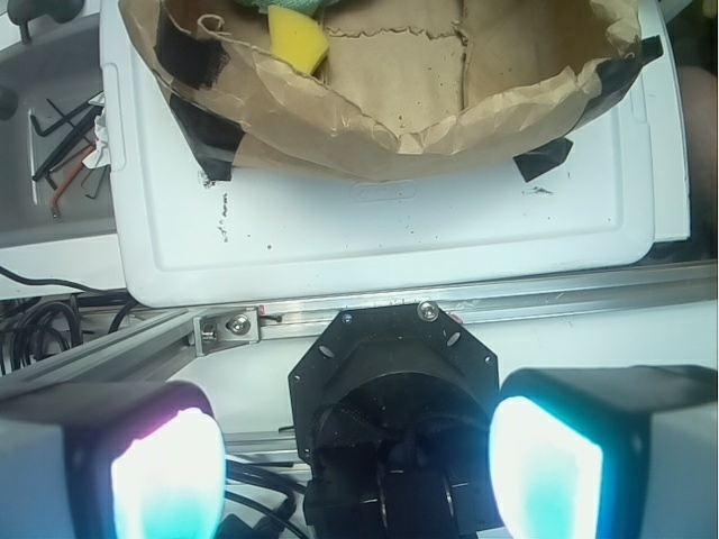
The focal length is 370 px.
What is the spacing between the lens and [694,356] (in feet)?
0.904

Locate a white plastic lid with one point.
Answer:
(393, 225)

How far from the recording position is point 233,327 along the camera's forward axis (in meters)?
0.262

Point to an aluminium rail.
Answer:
(160, 340)

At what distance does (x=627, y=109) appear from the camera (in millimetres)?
269

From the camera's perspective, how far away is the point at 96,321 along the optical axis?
0.270 metres

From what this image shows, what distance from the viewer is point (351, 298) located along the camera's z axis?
0.874 feet

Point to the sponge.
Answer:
(298, 38)

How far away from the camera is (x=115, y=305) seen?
0.270 meters

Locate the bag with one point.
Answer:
(393,135)
